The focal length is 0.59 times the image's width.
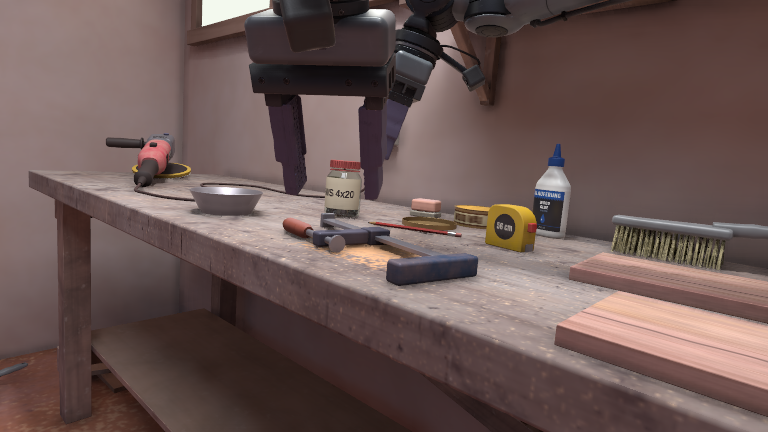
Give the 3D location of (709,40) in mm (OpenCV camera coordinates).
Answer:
(549, -296, 771)

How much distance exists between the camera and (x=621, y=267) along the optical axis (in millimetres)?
553

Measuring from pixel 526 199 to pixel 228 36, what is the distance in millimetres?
1373

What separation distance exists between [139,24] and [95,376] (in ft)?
4.682

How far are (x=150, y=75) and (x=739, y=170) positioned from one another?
2.104 meters

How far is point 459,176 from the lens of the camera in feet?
3.669

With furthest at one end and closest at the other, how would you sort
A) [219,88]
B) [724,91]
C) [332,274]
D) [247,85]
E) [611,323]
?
1. [219,88]
2. [247,85]
3. [724,91]
4. [332,274]
5. [611,323]

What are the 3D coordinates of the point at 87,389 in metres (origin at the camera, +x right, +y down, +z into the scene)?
(-0.925, 0.541, 1.427)

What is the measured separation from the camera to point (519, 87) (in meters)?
1.004

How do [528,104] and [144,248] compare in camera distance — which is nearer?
[528,104]

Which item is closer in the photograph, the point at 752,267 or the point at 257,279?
the point at 257,279

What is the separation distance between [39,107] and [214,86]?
636 mm

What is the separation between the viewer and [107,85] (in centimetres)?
188.7

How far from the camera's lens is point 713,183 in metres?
0.776

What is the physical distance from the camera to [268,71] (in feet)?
1.018

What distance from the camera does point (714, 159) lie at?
774 mm

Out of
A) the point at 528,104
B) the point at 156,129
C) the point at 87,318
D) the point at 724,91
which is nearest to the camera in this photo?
the point at 724,91

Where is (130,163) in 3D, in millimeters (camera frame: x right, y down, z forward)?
(-1104, -229, 1993)

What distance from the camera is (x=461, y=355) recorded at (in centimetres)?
36.0

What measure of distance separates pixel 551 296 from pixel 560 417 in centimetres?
17.1

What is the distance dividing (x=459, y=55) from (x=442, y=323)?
88.3 cm

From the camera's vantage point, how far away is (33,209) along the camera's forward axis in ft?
5.791

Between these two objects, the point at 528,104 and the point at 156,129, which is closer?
the point at 528,104
